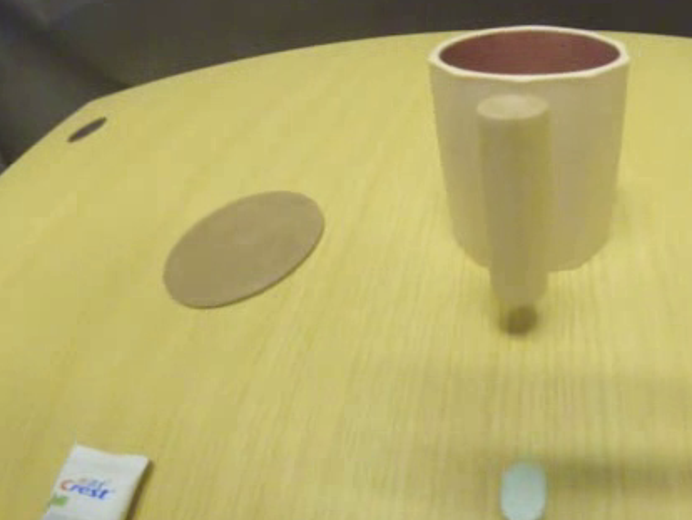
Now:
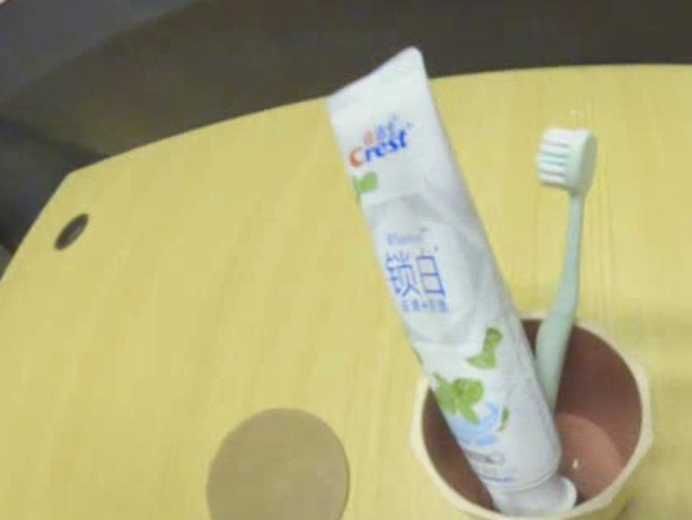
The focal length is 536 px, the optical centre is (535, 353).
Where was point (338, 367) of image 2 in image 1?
[327, 171]
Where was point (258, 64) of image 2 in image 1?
[293, 6]
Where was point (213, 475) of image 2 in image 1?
[176, 249]
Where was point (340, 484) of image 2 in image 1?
[305, 244]
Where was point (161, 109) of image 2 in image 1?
[196, 41]
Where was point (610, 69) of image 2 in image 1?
[590, 32]
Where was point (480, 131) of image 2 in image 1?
hidden
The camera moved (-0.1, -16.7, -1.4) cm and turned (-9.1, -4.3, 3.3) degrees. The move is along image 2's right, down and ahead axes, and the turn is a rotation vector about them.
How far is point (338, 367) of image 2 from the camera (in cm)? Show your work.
Same point in image 1: (327, 171)
Lens distortion: too large to triangulate
Depth by eye ~ 28.3 cm
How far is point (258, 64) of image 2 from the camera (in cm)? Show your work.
Same point in image 1: (293, 6)
Lens distortion: too large to triangulate
Depth by eye ~ 37.6 cm
